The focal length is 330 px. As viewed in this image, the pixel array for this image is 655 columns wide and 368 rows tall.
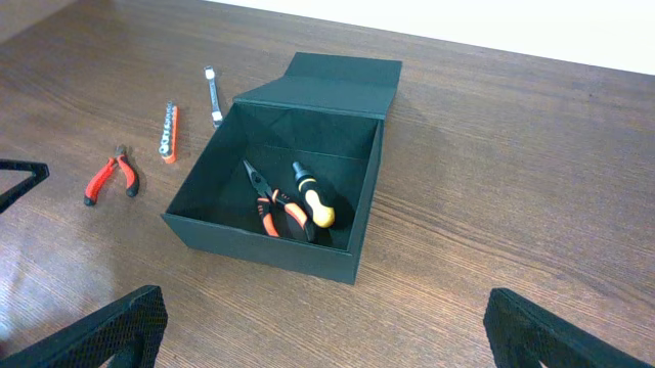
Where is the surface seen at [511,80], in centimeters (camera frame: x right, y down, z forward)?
(31.2, -17.2, 55.2)

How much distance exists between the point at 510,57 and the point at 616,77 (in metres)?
0.16

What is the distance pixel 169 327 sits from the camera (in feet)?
1.14

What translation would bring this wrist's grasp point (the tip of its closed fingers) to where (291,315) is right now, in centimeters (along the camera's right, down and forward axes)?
(-3.5, 10.4, 25.2)

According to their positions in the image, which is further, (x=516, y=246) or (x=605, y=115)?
(x=605, y=115)

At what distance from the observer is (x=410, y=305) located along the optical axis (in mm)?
345

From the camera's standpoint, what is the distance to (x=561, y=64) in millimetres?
567

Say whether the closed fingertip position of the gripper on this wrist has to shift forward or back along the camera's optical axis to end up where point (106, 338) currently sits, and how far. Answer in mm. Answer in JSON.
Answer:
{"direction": "back", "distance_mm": 24}

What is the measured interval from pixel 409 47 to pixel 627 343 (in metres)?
0.53

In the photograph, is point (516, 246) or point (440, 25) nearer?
point (516, 246)

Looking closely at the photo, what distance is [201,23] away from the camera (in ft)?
2.44

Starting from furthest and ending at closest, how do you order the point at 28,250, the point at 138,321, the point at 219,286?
the point at 28,250, the point at 219,286, the point at 138,321

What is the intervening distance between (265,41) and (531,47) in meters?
0.50

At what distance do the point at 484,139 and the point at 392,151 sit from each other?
13.5 cm

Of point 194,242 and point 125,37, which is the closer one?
point 194,242

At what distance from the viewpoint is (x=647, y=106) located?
0.49 m

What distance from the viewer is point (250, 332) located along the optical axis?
13.36 inches

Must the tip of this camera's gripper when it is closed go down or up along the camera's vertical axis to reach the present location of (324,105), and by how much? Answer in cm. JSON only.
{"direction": "up", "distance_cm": 13.2}

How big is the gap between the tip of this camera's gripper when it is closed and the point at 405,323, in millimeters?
275

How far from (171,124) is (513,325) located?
536mm

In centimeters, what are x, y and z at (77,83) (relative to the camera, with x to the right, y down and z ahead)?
(-47.7, -19.2, 63.5)

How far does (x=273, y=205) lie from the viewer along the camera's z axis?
41.9 centimetres

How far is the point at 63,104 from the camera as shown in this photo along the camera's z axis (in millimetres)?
597

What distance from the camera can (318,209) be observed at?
38.9 centimetres

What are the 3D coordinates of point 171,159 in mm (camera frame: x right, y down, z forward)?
(-226, -34, 488)

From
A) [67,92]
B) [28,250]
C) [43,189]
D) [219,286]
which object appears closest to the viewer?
[219,286]

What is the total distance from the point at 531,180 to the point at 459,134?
11.4 cm
